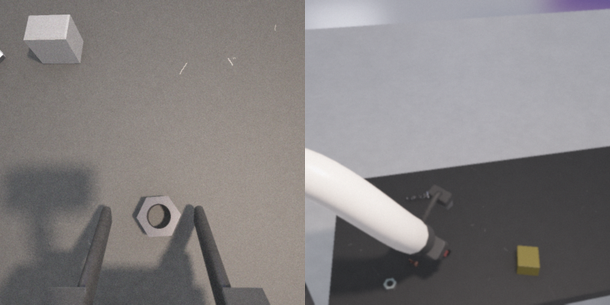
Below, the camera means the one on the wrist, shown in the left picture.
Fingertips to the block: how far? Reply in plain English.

Estimated at 5.9 in.

